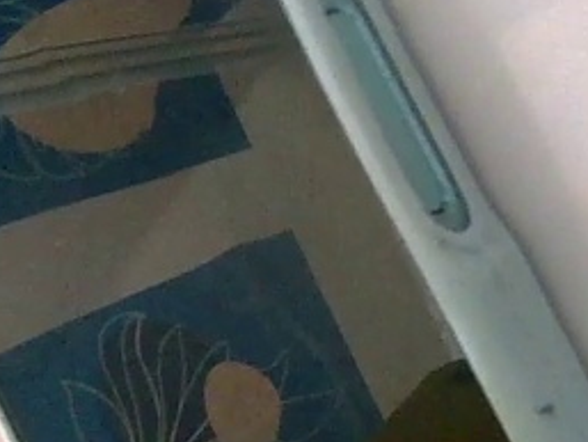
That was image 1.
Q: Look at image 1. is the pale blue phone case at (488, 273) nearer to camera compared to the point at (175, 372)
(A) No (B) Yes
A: (B) Yes
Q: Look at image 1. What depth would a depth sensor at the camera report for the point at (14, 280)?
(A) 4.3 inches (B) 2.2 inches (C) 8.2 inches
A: (A) 4.3 inches
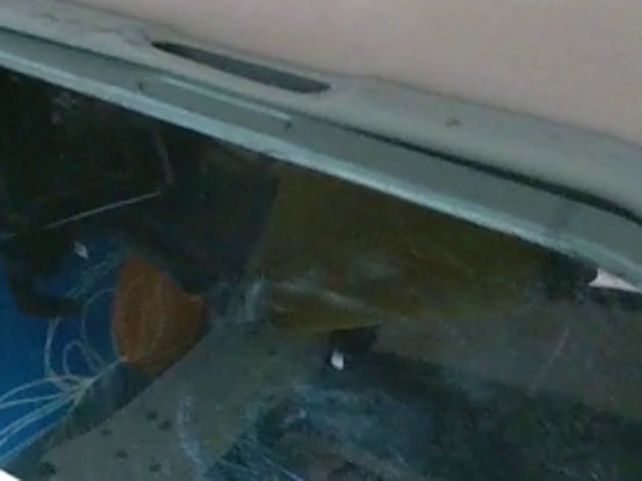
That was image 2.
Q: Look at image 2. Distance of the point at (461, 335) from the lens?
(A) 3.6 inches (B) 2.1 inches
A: (A) 3.6 inches
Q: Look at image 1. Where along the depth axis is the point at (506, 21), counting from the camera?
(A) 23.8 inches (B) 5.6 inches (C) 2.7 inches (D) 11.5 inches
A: (C) 2.7 inches
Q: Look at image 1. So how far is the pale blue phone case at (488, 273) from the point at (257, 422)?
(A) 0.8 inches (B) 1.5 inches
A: (B) 1.5 inches
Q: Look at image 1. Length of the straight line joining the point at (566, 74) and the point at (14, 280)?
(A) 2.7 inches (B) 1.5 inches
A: (A) 2.7 inches
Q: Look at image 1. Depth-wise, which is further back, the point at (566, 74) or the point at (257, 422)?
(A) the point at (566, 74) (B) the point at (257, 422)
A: (B) the point at (257, 422)
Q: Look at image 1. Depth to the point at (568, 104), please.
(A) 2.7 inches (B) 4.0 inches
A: (A) 2.7 inches
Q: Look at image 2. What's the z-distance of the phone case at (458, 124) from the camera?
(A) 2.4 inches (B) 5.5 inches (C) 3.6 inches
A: (C) 3.6 inches
